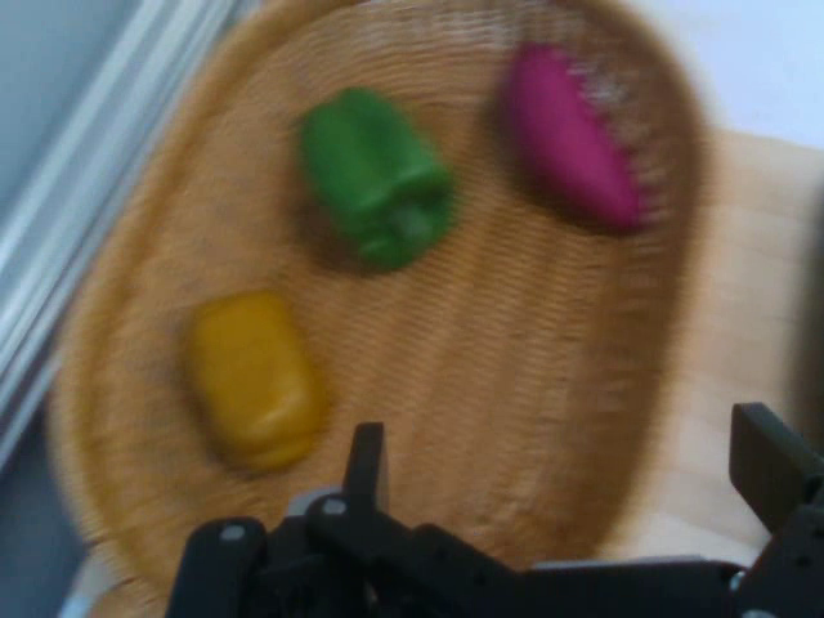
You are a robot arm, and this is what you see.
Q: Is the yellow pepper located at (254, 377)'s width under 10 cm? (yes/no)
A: yes
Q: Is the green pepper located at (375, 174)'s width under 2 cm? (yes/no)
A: no
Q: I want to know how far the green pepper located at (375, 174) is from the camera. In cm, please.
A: 36.5 cm
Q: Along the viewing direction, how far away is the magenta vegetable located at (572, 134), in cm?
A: 38.7 cm
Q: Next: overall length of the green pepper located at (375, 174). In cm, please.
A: 8.9 cm
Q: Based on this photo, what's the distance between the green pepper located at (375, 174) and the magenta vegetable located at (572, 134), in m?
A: 0.101 m
